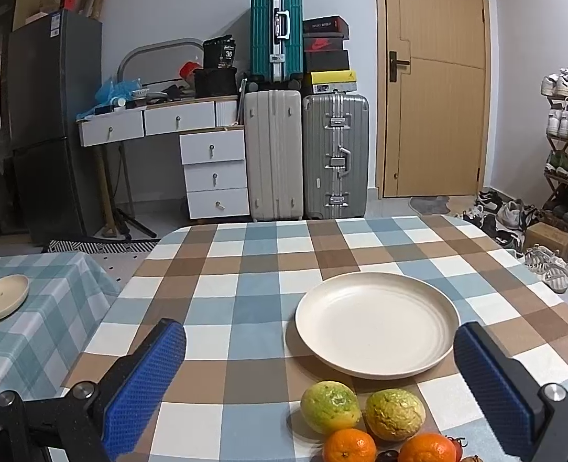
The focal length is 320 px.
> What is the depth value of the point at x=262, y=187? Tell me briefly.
In camera coordinates, the point at x=262, y=187 has a depth of 1.814 metres.
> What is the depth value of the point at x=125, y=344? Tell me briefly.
In camera coordinates, the point at x=125, y=344 has a depth of 0.404 metres.
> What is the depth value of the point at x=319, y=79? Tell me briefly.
In camera coordinates, the point at x=319, y=79 has a depth of 1.706 metres.
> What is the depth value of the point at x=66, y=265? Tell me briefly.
In camera coordinates, the point at x=66, y=265 has a depth of 0.805 metres.
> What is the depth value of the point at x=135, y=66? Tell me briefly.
In camera coordinates, the point at x=135, y=66 has a depth of 2.133 metres.
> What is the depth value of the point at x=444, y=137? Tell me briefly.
In camera coordinates, the point at x=444, y=137 has a depth of 2.526 metres.
